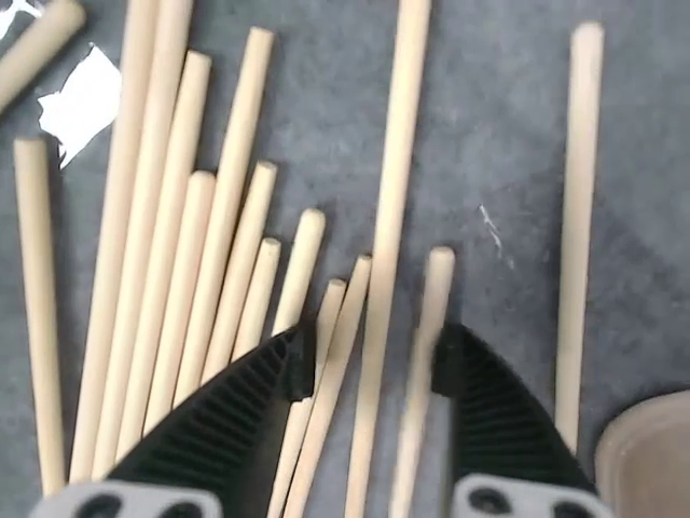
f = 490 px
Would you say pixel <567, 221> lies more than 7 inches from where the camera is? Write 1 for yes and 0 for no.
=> 0
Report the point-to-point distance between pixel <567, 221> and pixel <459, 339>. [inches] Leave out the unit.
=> 1.5
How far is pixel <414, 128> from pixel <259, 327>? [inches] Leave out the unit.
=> 2.5
